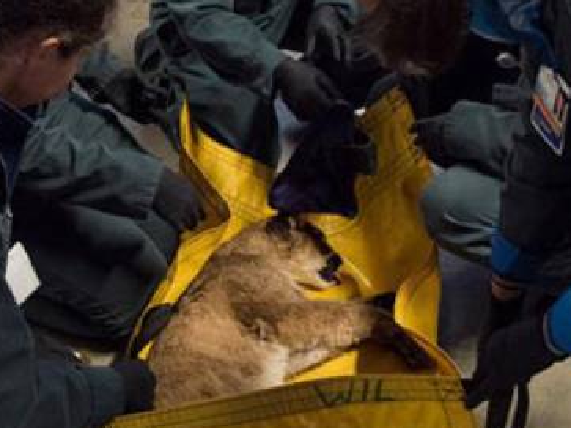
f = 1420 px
- Distance of the surface at (316, 191) from the lens? Use m. Roughly is fine. Answer in JSON.
- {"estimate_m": 3.0}
- Give me the depth of the black glove at pixel (510, 359). Use m. Roughly is fine. Answer in JSON.
- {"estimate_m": 2.3}
- The surface at (3, 106): more than 5 meters from the lens or not? Answer in JSON.
- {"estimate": false}
- Which is the closer of the two, the surface at (198, 109) or the surface at (277, 306)? Answer in JSON.
- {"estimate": "surface at (277, 306)"}
- The black glove at pixel (510, 359) to the surface at (277, 306), how far? Use m. Roughly is fine. Answer in JSON.
- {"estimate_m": 0.6}
